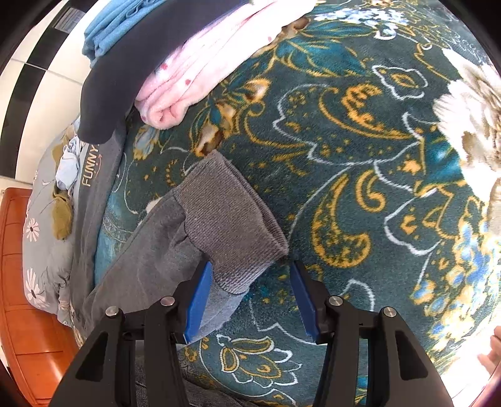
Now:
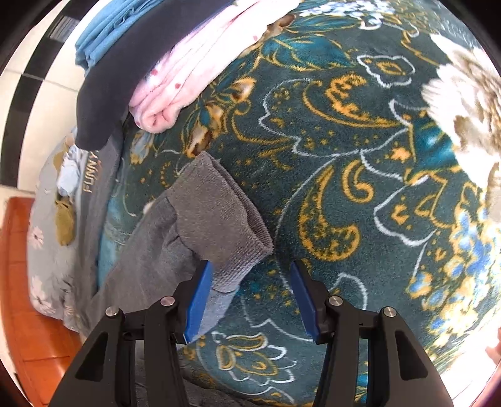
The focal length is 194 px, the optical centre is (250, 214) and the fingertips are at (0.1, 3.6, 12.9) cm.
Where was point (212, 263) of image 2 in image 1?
[223, 263]
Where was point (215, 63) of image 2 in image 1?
[228, 61]
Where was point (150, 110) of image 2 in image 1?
[158, 105]
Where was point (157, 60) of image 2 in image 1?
[169, 54]
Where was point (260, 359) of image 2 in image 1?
[265, 362]
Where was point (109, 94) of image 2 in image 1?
[116, 86]
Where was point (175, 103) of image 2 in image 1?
[184, 99]
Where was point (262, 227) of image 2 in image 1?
[277, 228]
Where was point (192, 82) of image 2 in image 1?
[202, 78]
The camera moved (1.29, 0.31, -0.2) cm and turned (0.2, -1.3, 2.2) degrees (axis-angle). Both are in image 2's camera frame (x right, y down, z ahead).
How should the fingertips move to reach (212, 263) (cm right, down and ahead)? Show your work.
Same point in image 1: (223, 263)
Lens distortion: small
Corrected for the turn = (223, 263) rotated by (-0.2, 1.3, -2.2) degrees = (229, 264)
Shift in x = 229 - 212 = 17 px
Pixels from centre = 229 - 250 = -21 px
Depth = (focal length * move right - pixels from centre * move ahead) / shift = (194 * 1.29 - (-21) * (-0.2)) / 17 = (250.26 - 4.2) / 17 = 246.06 / 17 = 14.5 cm
Right of the camera ≈ -2.9 cm
Down from the camera ≈ 3.8 cm
From the fingertips = (right, down, depth) - fingertips = (-2.9, 3.8, 14.5) - (0.1, 3.6, 12.9) = (-3.0, 0.2, 1.6) cm
Between the fingers? maybe
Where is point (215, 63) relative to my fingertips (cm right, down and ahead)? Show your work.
Same point in image 1: (228, 61)
Lens distortion: too large to triangulate
Estimated depth ≈ 18.2 cm
Right of the camera ≈ -4.2 cm
Down from the camera ≈ -18.6 cm
From the fingertips = (right, down, depth) - fingertips = (-4.2, -18.6, 18.2) - (0.1, 3.6, 12.9) = (-4.3, -22.2, 5.3) cm
Between the fingers? no
